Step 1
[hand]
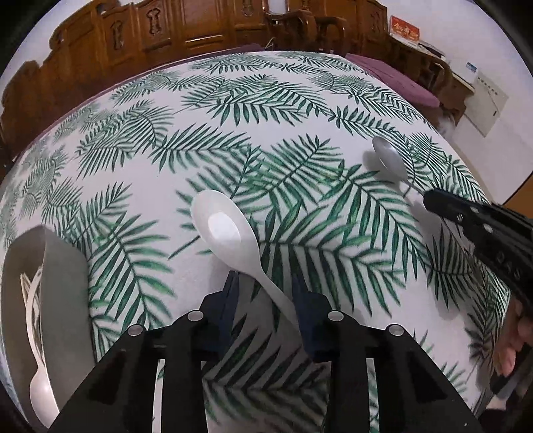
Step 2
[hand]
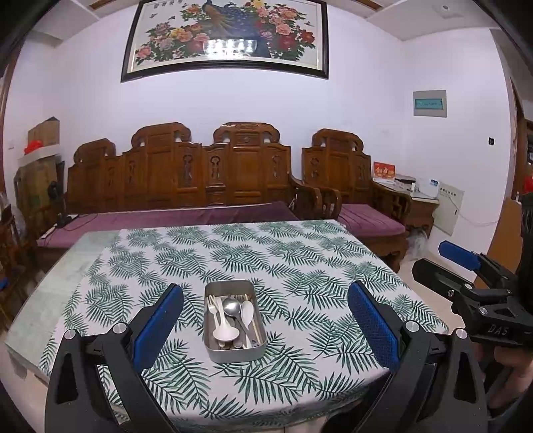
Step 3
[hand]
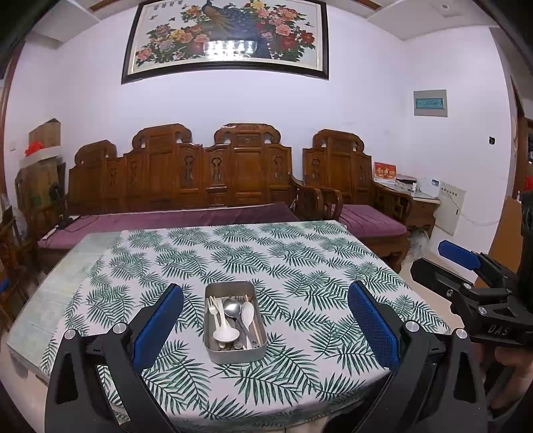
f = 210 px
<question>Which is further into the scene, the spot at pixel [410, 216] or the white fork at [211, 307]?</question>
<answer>the spot at pixel [410, 216]</answer>
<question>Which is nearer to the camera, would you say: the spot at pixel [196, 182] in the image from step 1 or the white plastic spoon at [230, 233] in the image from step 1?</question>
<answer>the white plastic spoon at [230, 233] in the image from step 1</answer>
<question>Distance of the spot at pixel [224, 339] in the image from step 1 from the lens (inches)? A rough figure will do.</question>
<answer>around 3 inches</answer>
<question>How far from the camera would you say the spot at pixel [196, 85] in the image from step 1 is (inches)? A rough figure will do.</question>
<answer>around 11 inches</answer>
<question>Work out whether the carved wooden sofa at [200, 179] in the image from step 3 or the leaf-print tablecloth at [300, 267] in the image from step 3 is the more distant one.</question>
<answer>the carved wooden sofa</answer>
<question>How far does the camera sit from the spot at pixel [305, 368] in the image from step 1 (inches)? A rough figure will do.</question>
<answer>around 4 inches</answer>
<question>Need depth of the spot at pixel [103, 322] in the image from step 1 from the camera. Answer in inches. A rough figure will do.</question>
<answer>around 4 inches</answer>
